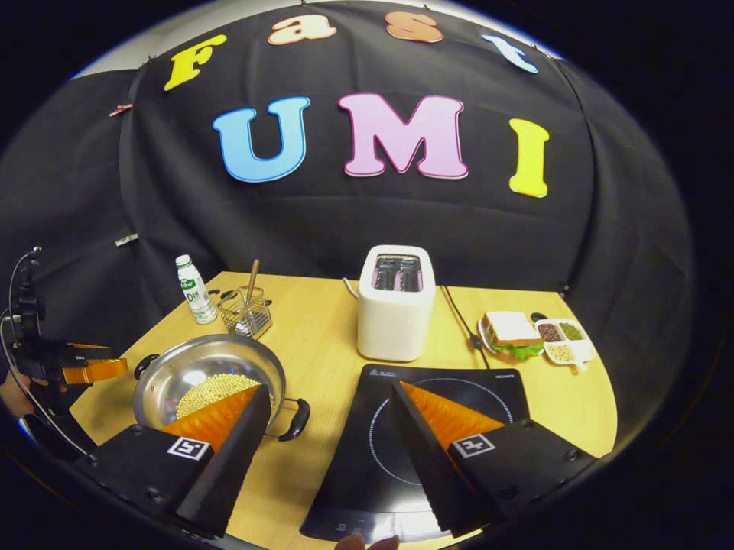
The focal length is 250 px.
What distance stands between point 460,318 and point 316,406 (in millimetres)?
397

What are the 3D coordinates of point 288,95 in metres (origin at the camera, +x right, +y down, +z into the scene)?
(-0.216, -0.653, 0.558)

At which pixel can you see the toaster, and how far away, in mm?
[397,304], 387 mm

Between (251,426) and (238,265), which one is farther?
(238,265)

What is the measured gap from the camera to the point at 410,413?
0.11m

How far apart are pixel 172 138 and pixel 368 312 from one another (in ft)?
3.06

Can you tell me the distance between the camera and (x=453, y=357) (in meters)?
0.45

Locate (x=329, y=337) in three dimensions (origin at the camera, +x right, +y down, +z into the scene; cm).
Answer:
(-8.1, 15.7, 52.9)

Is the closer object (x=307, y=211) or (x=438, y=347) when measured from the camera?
(x=438, y=347)

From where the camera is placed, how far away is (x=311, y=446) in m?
0.28

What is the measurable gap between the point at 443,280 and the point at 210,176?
2.968 ft

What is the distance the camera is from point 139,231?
24.84 inches

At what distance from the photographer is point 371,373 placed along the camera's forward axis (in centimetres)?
37.6

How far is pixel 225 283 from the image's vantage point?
78.0 cm

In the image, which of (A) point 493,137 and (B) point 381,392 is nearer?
(B) point 381,392

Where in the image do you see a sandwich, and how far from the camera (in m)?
(511, 334), 0.426 m

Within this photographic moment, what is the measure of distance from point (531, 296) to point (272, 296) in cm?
79.0

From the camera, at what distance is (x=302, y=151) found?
662 millimetres

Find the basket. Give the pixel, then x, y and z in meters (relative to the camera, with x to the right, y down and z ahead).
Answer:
[245,313], at (-0.271, 0.098, 0.500)

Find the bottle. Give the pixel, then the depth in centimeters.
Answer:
(195, 291), 49.7 centimeters

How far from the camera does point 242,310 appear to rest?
1.617 ft

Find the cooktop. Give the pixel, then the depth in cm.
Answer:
(390, 440), 25.6 cm
